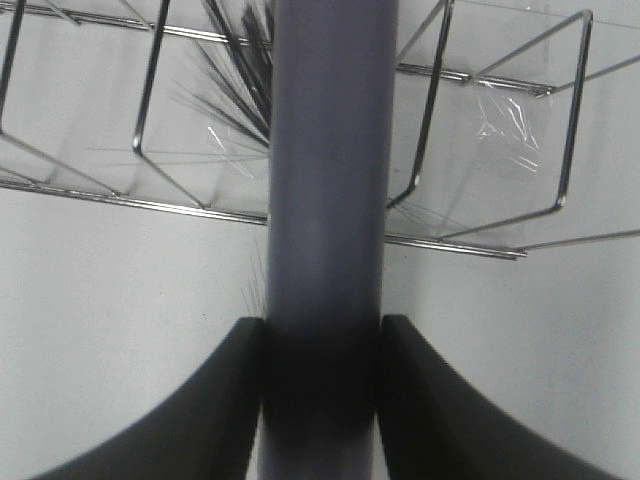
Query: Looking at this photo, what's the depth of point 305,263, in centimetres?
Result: I'd estimate 10.7 centimetres.
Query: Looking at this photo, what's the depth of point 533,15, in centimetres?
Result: I'd estimate 24.6 centimetres.
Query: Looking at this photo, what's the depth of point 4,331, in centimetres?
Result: I'd estimate 23.0 centimetres.
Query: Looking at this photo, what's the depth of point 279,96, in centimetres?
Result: I'd estimate 11.1 centimetres.
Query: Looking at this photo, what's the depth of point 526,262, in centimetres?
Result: I'd estimate 24.1 centimetres.
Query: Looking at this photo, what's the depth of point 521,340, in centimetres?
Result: I'd estimate 24.0 centimetres.
